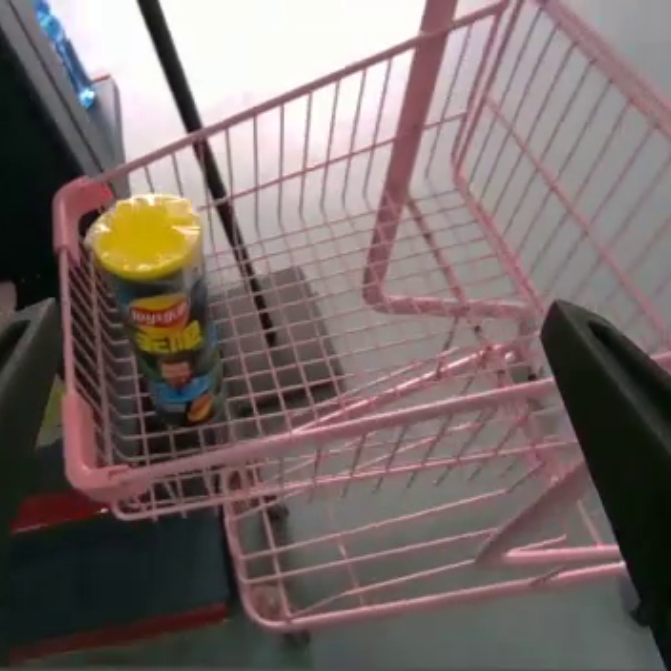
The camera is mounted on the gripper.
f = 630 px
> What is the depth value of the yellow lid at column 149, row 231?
around 39.4 cm
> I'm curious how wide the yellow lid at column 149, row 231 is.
around 6.9 cm
